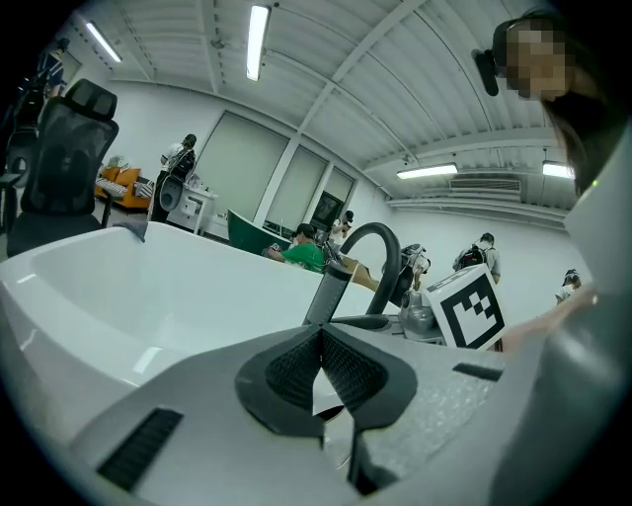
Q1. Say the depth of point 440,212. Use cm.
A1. 290.4 centimetres

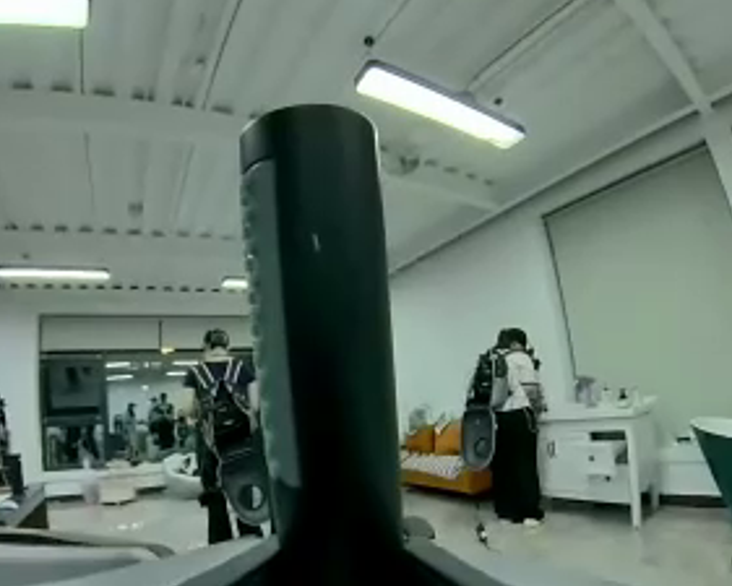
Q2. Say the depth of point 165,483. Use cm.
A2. 470.8 centimetres

